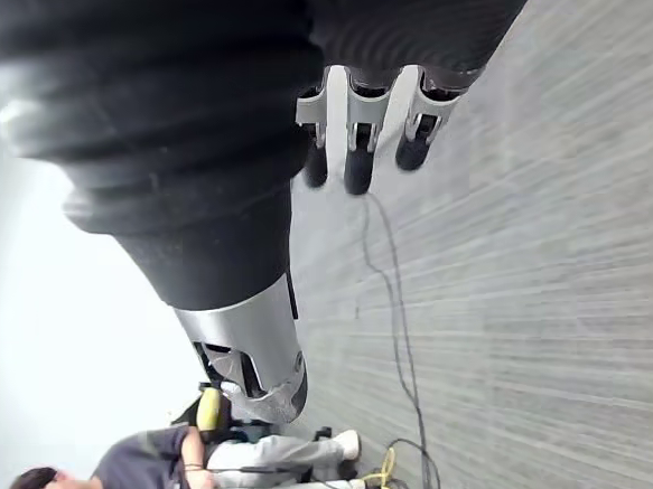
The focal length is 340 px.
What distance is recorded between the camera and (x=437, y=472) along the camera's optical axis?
3.009 ft

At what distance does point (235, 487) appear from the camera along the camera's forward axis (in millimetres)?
1106

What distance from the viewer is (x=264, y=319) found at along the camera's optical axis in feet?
0.289

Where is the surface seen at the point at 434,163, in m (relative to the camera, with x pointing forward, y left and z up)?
(1.198, -0.368, 0.277)

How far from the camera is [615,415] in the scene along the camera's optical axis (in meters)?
0.551

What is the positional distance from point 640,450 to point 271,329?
71.1 cm

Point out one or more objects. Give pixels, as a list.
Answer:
- person (136, 471)

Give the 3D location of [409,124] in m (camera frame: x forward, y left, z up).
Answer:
(0.141, -0.033, 0.048)

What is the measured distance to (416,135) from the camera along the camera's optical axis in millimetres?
146

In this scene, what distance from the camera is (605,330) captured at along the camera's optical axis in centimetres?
58.8

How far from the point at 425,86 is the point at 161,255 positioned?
0.086m

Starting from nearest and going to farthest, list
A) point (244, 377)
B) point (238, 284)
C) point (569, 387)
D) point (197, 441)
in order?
point (238, 284) → point (244, 377) → point (569, 387) → point (197, 441)

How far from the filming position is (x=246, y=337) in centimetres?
9.0

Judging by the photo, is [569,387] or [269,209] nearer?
[269,209]

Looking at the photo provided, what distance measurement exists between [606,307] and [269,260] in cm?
72.4

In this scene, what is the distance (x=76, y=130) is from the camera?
44 mm

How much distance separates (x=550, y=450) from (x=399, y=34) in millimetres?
814

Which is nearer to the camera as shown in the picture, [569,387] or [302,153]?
[302,153]
